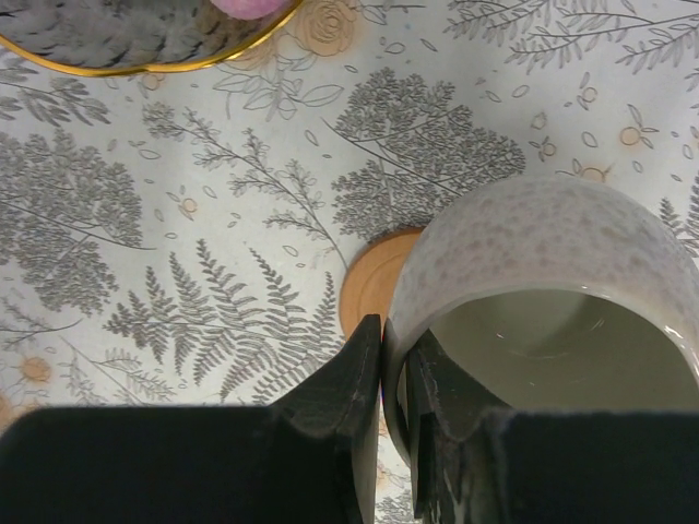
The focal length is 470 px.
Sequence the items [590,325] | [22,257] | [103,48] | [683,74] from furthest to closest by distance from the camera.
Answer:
[22,257], [103,48], [683,74], [590,325]

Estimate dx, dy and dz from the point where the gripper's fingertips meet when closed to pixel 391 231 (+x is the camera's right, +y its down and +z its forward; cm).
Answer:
(0.7, -3.5, 9.0)

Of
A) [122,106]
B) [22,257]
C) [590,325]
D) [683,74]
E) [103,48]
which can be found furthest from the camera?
[22,257]

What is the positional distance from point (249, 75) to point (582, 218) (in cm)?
17.8

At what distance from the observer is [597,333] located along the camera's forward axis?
151 millimetres

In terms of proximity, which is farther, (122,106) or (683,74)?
(122,106)

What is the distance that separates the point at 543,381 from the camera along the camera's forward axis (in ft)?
0.505

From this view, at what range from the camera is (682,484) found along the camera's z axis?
2.8 centimetres

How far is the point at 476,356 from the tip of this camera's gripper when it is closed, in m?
0.032

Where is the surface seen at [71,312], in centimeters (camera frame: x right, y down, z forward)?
(-16.4, 3.0, 29.7)

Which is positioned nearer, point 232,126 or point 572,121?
point 572,121

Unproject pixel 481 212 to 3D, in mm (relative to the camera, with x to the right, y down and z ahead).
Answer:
(34, -13, 120)

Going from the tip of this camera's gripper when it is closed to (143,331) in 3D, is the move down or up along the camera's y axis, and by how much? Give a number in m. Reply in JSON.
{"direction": "down", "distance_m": 0.021}

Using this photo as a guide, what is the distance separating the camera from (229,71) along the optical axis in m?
0.232

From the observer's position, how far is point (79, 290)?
0.955 feet

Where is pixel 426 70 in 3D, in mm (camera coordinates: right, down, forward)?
(35, -87, 212)

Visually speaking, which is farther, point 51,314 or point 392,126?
point 51,314

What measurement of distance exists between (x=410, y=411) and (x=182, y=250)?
0.220m

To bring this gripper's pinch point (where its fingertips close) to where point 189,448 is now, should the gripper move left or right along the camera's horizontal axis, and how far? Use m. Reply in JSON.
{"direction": "left", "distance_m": 0.026}

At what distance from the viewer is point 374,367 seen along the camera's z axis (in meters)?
0.100

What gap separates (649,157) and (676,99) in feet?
0.086

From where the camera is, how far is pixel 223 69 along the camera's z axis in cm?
23.3

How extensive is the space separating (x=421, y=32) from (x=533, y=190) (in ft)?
0.401

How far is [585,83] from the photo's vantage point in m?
0.198

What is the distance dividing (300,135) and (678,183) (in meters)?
0.179

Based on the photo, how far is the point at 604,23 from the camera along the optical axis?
0.190m

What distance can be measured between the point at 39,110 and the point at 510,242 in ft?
0.852
